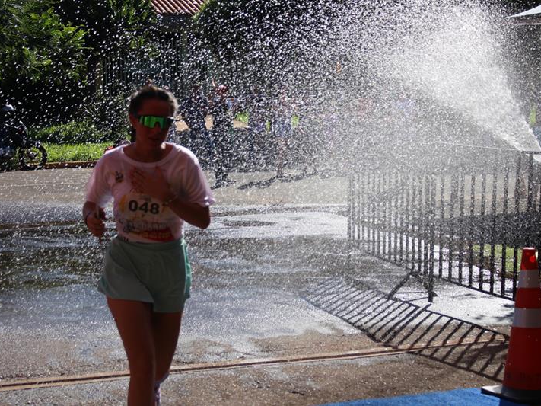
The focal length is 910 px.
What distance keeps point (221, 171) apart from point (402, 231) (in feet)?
30.2

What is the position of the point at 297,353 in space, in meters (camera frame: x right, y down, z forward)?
(0.18, 0.99, 5.98)

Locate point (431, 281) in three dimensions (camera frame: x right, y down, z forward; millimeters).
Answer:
(1333, 651, 7558)

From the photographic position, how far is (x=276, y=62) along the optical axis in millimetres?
34819

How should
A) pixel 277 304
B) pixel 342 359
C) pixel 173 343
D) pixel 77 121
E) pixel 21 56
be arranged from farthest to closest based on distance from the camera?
pixel 77 121
pixel 21 56
pixel 277 304
pixel 342 359
pixel 173 343

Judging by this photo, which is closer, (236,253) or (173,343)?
(173,343)

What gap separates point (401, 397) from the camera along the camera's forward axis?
5.08 meters

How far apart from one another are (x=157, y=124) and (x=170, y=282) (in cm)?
73

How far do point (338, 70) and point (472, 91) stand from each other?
12.4 metres

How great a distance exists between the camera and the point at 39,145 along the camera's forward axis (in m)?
21.5

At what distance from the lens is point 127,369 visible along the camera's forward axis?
555 centimetres

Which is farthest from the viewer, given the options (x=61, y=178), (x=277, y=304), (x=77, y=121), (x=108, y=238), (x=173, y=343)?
(x=77, y=121)

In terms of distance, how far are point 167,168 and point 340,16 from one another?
27111 millimetres

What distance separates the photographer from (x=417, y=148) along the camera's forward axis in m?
8.03

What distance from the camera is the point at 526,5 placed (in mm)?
25916

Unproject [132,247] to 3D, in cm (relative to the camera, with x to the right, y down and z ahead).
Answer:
(-63, 20, 413)

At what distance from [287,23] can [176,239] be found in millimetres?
29355

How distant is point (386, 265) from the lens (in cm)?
909

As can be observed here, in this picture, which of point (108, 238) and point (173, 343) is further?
point (108, 238)

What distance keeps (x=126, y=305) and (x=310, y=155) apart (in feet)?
55.8

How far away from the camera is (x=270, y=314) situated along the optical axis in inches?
277

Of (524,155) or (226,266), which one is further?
(226,266)

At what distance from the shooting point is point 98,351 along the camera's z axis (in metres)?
5.97
